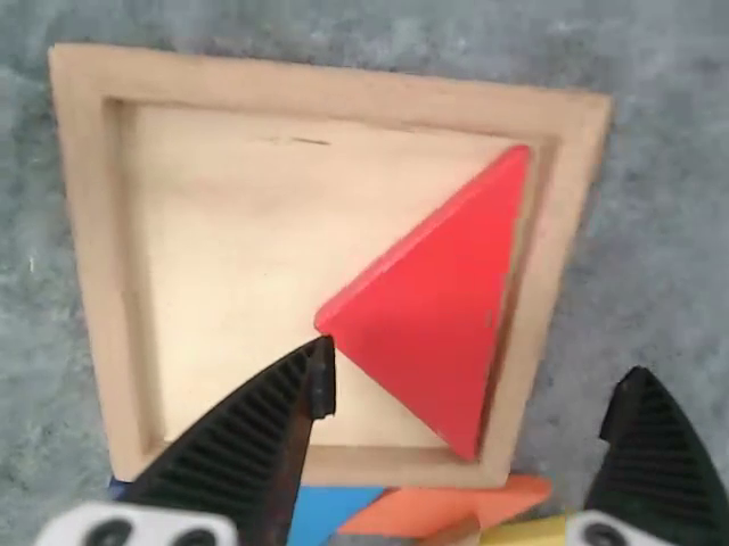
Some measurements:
<question>Tell me the distance from the viewpoint to the square wooden tray near (91, 262). No need to be exact.</question>
<answer>Depth: 13 centimetres.</answer>
<question>i need the depth for point (19, 164)
No need to be exact.</question>
<answer>Approximately 13 centimetres.</answer>
<question>How far off is point (629, 138) from whoever took this picture? No need to be exact.</question>
<answer>Looks like 13 centimetres.</answer>
